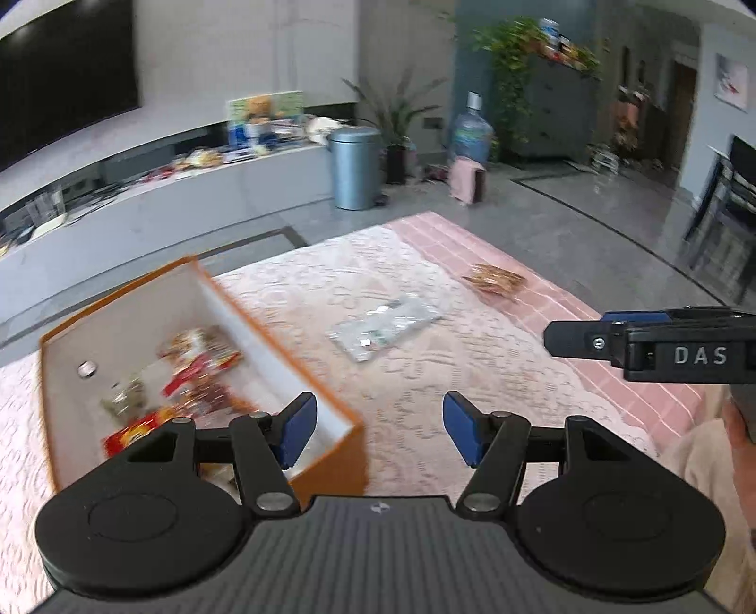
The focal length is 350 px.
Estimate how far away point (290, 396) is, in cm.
30.0
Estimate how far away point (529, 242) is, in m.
1.527
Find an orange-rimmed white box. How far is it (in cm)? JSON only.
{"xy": [119, 333], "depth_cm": 33.0}
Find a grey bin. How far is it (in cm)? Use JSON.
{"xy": [355, 148], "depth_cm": 154.4}
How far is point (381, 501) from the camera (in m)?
0.062
